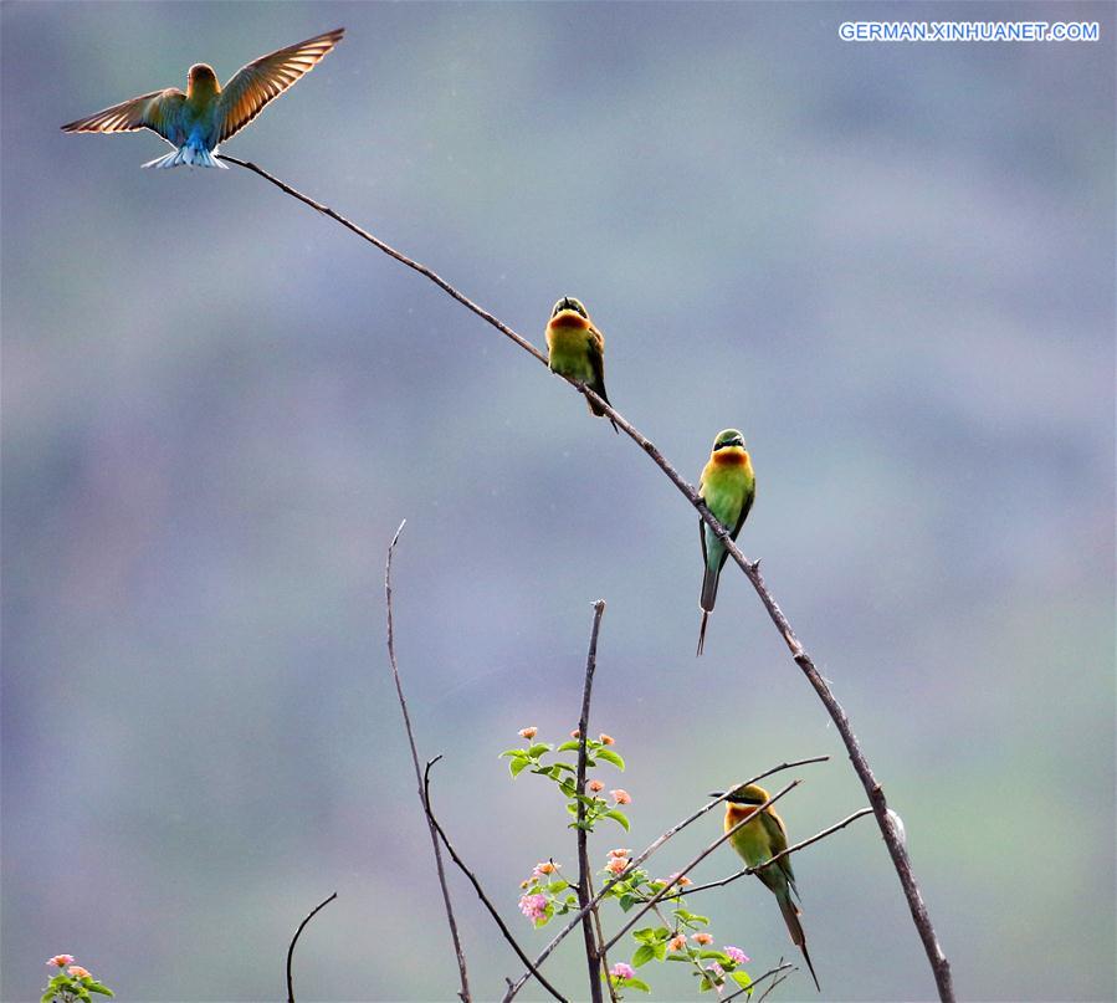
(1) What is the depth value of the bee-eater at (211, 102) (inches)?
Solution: The depth is 84.8 in.
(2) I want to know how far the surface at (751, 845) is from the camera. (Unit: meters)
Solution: 2.927 m from the camera.
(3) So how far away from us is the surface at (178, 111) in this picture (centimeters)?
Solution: The surface at (178, 111) sits about 217.4 cm away.
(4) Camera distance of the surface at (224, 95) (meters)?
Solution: That's 2.144 m.
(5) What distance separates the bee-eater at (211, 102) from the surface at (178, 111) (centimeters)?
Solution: The distance is about 5.0 cm.
